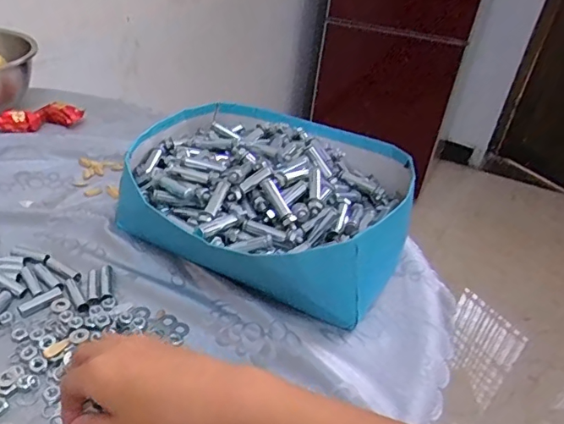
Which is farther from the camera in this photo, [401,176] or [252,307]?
[401,176]

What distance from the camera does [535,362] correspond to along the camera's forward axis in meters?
1.432

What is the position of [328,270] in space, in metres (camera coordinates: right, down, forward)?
(0.038, 0.049, 0.409)

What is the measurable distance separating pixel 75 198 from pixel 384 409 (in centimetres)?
41.6

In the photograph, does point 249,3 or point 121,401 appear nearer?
point 121,401

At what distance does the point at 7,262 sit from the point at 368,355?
351 millimetres

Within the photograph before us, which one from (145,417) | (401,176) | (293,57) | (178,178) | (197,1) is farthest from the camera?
(293,57)

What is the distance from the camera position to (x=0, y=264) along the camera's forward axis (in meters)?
0.450

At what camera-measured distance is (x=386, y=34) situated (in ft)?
6.005

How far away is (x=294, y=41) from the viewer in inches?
75.35

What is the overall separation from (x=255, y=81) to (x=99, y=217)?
1.527 meters

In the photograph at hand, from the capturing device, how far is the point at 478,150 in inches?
101.43

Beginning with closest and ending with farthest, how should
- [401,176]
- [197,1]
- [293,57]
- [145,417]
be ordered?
[145,417]
[401,176]
[197,1]
[293,57]

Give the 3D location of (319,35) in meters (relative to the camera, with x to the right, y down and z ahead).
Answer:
(0.139, -0.679, 1.983)

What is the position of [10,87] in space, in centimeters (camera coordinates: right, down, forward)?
(-40.9, -18.7, 71.9)

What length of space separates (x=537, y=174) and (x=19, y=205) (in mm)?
2437

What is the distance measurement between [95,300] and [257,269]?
0.152m

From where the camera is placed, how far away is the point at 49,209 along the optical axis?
1.775ft

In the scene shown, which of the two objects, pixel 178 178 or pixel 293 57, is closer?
pixel 178 178

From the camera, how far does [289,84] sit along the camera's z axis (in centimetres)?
201.8

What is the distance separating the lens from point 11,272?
0.438 m

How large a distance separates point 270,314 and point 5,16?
0.853 m

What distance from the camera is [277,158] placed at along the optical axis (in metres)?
0.499
